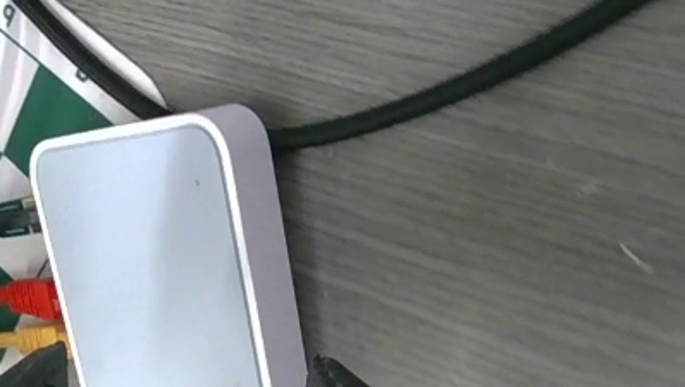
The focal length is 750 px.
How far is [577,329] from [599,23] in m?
0.070

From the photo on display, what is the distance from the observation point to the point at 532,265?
19.2 cm

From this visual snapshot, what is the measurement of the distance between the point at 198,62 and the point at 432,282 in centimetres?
9.2

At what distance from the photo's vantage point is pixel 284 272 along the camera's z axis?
0.207m

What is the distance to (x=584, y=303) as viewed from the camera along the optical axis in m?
0.188

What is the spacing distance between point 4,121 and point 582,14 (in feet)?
0.606

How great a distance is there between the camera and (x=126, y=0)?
227 mm

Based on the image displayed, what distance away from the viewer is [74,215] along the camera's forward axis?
0.687 ft

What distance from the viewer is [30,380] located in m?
0.111

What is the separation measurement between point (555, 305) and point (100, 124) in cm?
14.5

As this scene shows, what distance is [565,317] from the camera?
0.190m

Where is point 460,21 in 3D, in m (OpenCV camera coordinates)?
(0.026, -0.040, 0.191)

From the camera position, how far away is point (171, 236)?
0.198 meters

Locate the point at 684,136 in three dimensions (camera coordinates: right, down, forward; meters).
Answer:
(0.071, -0.011, 0.177)

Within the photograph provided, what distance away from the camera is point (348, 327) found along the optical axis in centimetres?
21.2

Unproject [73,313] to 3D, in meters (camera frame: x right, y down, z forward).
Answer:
(-0.083, 0.037, 0.217)

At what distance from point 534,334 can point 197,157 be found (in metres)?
0.095

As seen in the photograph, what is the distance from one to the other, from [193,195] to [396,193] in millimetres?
53
